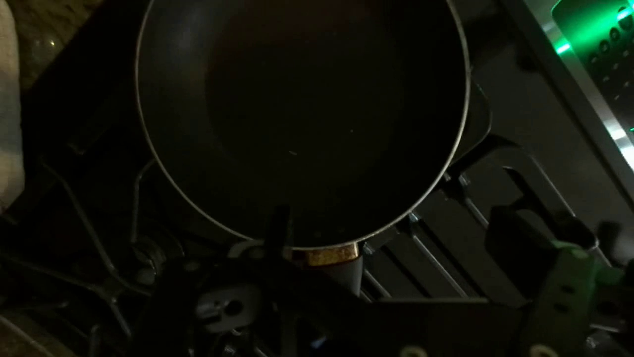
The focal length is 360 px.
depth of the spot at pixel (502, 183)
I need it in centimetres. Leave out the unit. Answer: 31.8
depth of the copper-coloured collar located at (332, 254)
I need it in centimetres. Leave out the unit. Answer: 25.7
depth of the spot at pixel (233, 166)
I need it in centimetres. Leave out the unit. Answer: 27.7
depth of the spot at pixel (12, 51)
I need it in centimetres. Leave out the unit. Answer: 30.7
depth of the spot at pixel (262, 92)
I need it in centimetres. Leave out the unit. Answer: 27.5
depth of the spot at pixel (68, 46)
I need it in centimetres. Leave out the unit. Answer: 30.7
